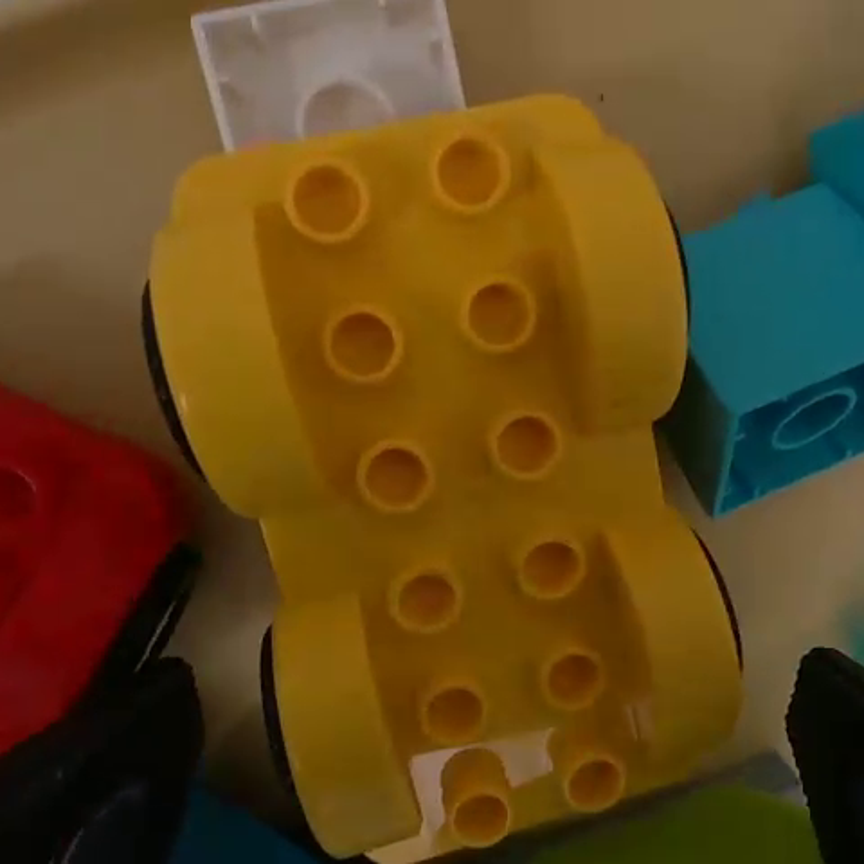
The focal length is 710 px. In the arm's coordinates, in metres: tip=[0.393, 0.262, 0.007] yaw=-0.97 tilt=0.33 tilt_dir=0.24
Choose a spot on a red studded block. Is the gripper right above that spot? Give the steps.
Red studded block: pixel (11, 558)
Spot straight below the gripper: (497, 693)
Gap right in the image ≈ -0.062 m
Gap up in the image ≈ 0.019 m
Image right, in the arm's axes = (cos(yaw), sin(yaw)) = (cos(-0.97), sin(-0.97)) = (0.565, -0.825)
Image up, in the arm's axes = (-sin(yaw), cos(yaw)) = (0.825, 0.565)
Move = gap right × image right + gap up × image up = -0.062 × (0.565, -0.825) + 0.019 × (0.825, 0.565) = (-0.019, 0.062) m
New position = tip + move = (0.393, 0.262) + (-0.019, 0.062) = (0.374, 0.324) m
Distance to move = √((-0.019)² + 0.062²) = 0.065 m
Lined up (within 0.02 m)? 0.065 ≥ 0.02, so no
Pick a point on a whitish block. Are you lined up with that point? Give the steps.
Whitish block: pixel (326, 71)
Spot straight below the gripper: (497, 693)
Gap right in the image ≈ -0.020 m
Gap up in the image ≈ 0.082 m
Image right, in the arm's axes = (cos(yaw), sin(yaw)) = (cos(-0.97), sin(-0.97)) = (0.565, -0.825)
Image up, in the arm's axes = (-sin(yaw), cos(yaw)) = (0.825, 0.565)
Move = gap right × image right + gap up × image up = -0.020 × (0.565, -0.825) + 0.082 × (0.825, 0.565) = (0.056, 0.063) m
New position = tip + move = (0.393, 0.262) + (0.056, 0.063) = (0.449, 0.325) m
Distance to move = √(0.056² + 0.063²) = 0.084 m
Lined up (within 0.02 m)? 0.084 ≥ 0.02, so no
